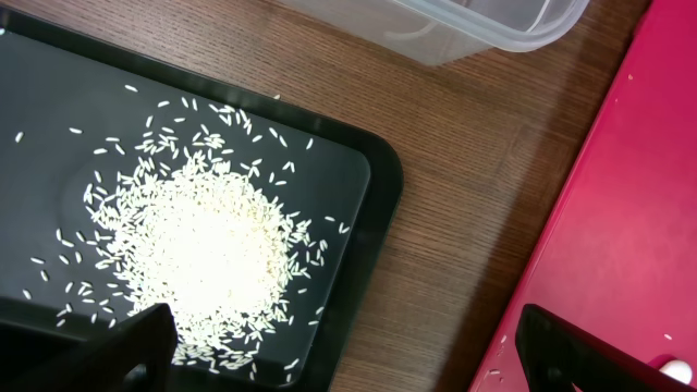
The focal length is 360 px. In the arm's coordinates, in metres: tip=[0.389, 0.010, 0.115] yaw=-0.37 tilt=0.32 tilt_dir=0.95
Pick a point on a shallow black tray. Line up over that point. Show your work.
Shallow black tray: pixel (374, 197)
Going straight down, the gripper lands at: (331, 222)
Error right in the image ~ 0.025 m
Error up in the image ~ 0.015 m
Image right, in the arm's axes = (cos(yaw), sin(yaw)) = (cos(-0.37), sin(-0.37)) = (0.932, -0.362)
Image up, in the arm's axes = (-sin(yaw), cos(yaw)) = (0.362, 0.932)
Move = error right * image right + error up * image up = 0.025 * (0.932, -0.362) + 0.015 * (0.362, 0.932) = (0.029, 0.005) m
Goal = tip + move = (0.389, 0.010) + (0.029, 0.005) = (0.418, 0.015) m
Distance to move = sqrt(0.029**2 + 0.005**2) = 0.029 m
Lined up already (within 0.02 m)? 0.029 >= 0.02, so no
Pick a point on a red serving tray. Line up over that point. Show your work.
Red serving tray: pixel (611, 276)
Going straight down, the gripper lands at: (331, 222)
Error right in the image ~ 0.194 m
Error up in the image ~ -0.041 m
Image right, in the arm's axes = (cos(yaw), sin(yaw)) = (cos(-0.37), sin(-0.37)) = (0.932, -0.362)
Image up, in the arm's axes = (-sin(yaw), cos(yaw)) = (0.362, 0.932)
Move = error right * image right + error up * image up = 0.194 * (0.932, -0.362) + (-0.041) * (0.362, 0.932) = (0.166, -0.108) m
Goal = tip + move = (0.389, 0.010) + (0.166, -0.108) = (0.555, -0.098) m
Distance to move = sqrt(0.166**2 + (-0.108)**2) = 0.198 m
Lined up already (within 0.02 m)? 0.198 >= 0.02, so no
